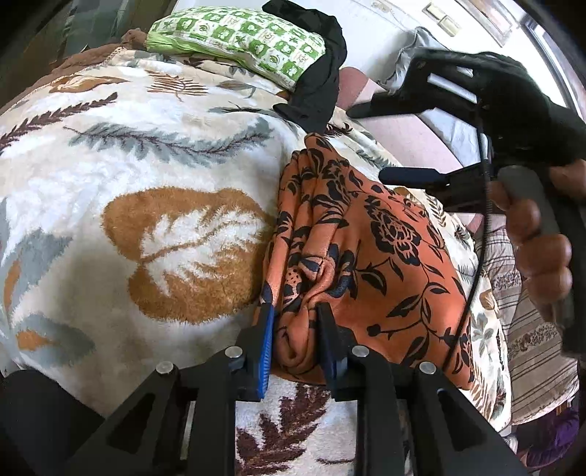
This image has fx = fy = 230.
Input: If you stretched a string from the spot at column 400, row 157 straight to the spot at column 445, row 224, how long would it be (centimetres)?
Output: Roughly 25.9 cm in a straight line.
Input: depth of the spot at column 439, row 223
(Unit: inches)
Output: Close to 22.2 in.
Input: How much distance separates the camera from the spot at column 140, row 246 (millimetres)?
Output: 117 mm.
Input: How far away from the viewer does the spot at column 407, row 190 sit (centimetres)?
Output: It's about 51.7 cm away.
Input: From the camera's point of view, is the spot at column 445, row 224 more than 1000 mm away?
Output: No.
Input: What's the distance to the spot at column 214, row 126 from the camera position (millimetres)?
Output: Estimated at 226 mm.
